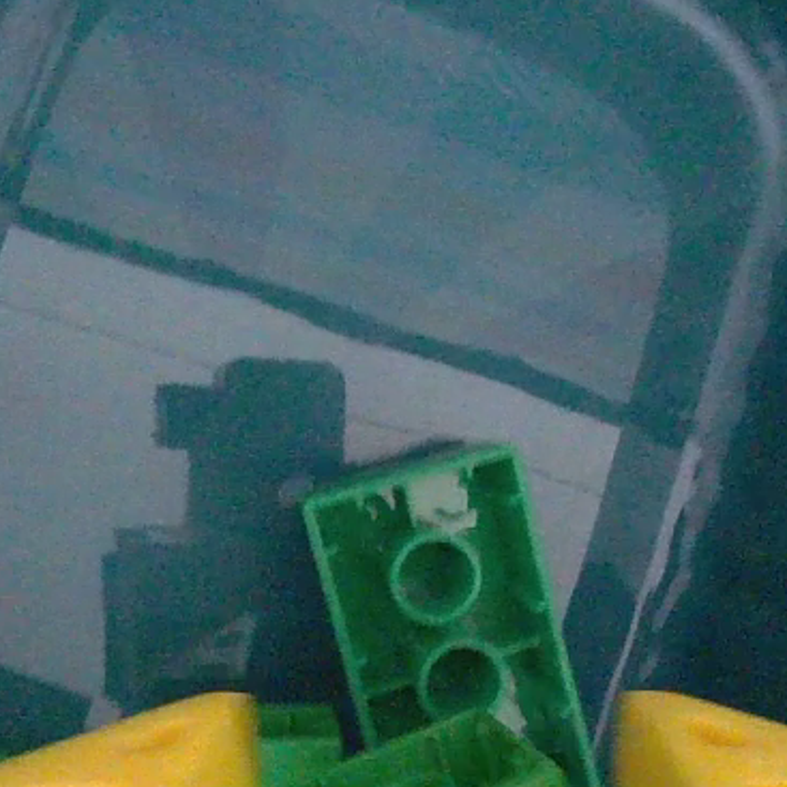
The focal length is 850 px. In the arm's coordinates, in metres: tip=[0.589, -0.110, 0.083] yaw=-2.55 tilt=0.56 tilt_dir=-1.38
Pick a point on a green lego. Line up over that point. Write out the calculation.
Green lego: at (425, 545)
Spot straight below the gripper: (425, 723)
Gap right in the image: about 0.006 m
Gap up in the image: about 0.019 m
Image right, in the arm's axes = (cos(yaw), sin(yaw)) = (cos(-2.55), sin(-2.55)) = (-0.830, -0.558)
Image up, in the arm's axes = (-sin(yaw), cos(yaw)) = (0.558, -0.830)
Move = gap right * image right + gap up * image up = 0.006 * (-0.830, -0.558) + 0.019 * (0.558, -0.830) = (0.006, -0.019) m
Goal = tip + move = (0.589, -0.110) + (0.006, -0.019) = (0.595, -0.129) m
Length of the move = sqrt(0.006^2 + (-0.019)^2) = 0.01992 m
Lined up already (within 0.02 m)? 0.01992 < 0.02, so yes
